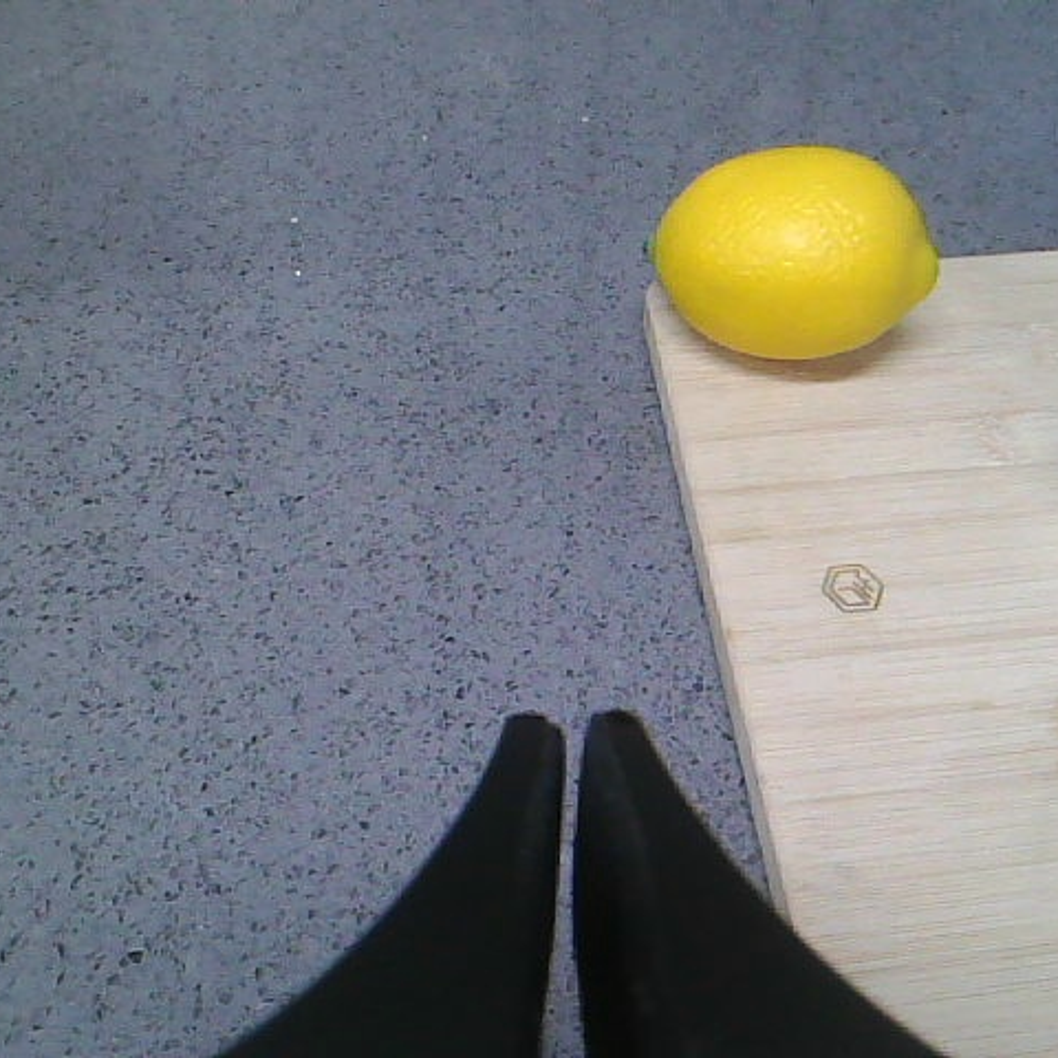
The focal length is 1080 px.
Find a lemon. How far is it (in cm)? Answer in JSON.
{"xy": [796, 252], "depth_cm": 32.4}
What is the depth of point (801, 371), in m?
0.37
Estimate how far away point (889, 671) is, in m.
0.30
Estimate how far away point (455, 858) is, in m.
0.08
